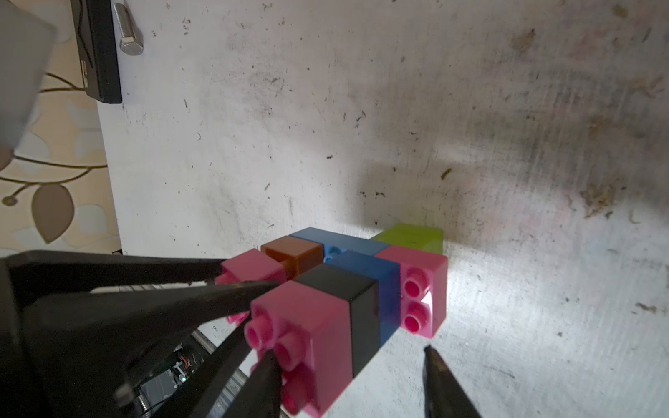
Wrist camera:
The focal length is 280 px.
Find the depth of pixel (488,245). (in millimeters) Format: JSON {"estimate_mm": 153}
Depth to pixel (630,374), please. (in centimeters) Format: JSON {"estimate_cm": 12.4}
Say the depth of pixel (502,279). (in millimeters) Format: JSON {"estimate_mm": 152}
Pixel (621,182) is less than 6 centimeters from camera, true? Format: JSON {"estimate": false}
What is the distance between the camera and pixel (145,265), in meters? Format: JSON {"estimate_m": 0.153}
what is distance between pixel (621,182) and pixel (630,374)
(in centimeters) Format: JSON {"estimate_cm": 8.7}
